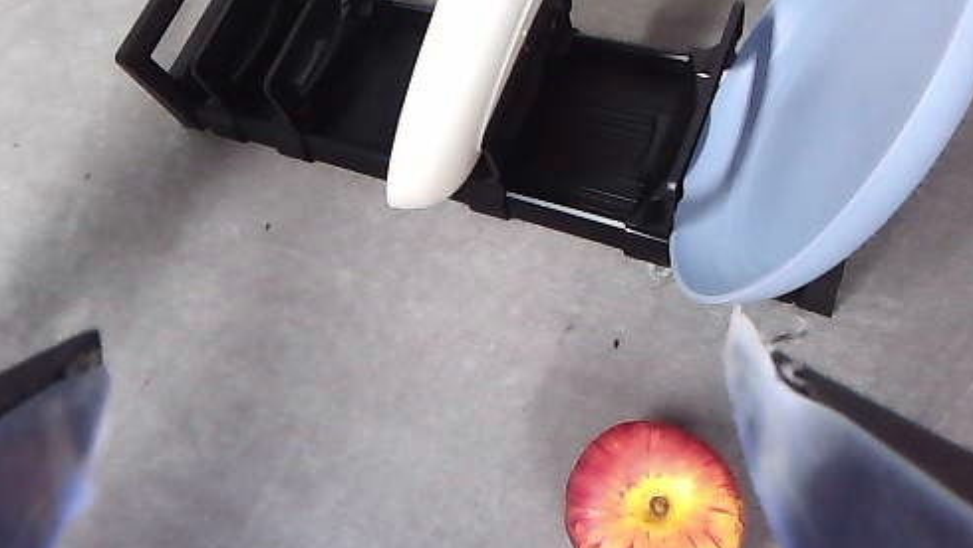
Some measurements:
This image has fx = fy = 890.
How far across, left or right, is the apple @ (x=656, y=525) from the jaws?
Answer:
8.8 cm right to line up with the apple @ (x=656, y=525).
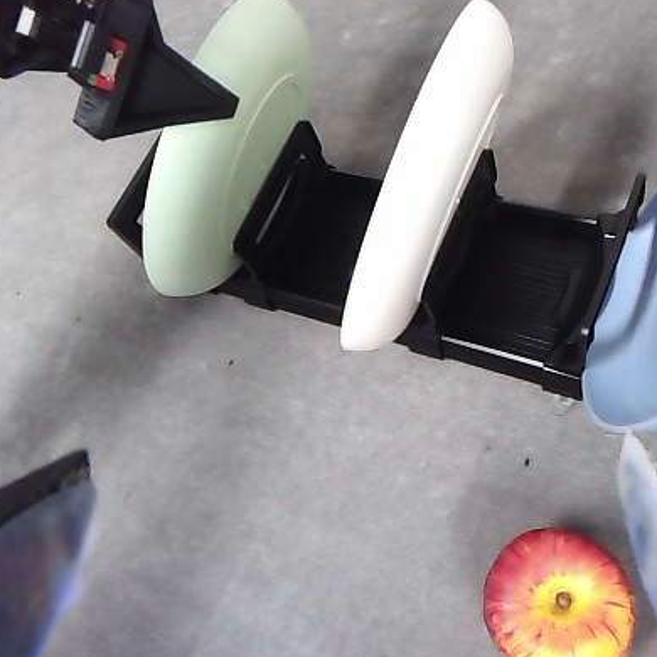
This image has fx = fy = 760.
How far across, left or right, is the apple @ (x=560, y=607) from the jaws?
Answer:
8.8 cm right to line up with the apple @ (x=560, y=607).
